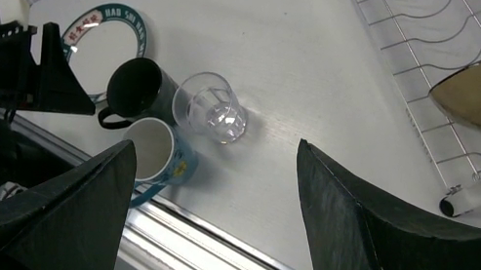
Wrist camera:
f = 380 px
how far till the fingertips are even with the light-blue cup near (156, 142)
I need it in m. 0.205 m
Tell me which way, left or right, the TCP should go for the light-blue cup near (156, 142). Left
